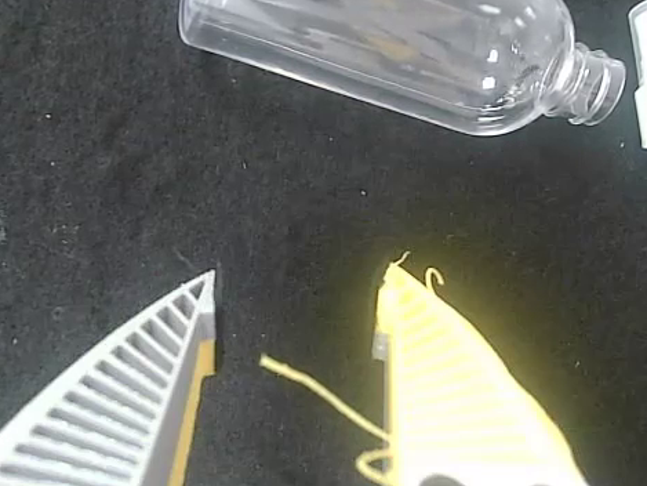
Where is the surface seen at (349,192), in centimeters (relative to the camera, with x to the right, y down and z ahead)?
(0.8, -1.4, 18.0)

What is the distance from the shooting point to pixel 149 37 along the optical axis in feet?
0.56

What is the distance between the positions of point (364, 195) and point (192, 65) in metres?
0.06

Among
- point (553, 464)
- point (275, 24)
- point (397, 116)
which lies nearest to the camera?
point (553, 464)

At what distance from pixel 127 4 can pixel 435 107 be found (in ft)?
0.30

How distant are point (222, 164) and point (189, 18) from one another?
41mm

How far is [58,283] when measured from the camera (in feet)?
0.54

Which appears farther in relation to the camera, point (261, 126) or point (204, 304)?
point (261, 126)

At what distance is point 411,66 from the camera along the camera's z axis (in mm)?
158

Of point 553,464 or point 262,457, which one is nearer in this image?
point 553,464

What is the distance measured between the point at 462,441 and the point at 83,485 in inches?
1.96

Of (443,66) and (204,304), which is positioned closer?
(204,304)

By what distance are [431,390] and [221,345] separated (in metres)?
0.08

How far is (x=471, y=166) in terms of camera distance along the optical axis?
18.6cm

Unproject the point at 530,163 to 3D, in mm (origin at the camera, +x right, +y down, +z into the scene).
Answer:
(61, -24, 189)

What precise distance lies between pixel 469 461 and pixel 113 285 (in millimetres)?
113

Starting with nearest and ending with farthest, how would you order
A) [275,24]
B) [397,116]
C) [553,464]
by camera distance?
[553,464] < [275,24] < [397,116]

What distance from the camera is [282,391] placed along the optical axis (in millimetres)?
174

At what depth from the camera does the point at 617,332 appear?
19.1 cm

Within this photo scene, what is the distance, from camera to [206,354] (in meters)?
0.12

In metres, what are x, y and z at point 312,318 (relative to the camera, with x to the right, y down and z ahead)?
(-0.003, 0.021, 0.177)

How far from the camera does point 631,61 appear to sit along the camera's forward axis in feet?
0.64

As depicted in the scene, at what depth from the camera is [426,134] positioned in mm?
184
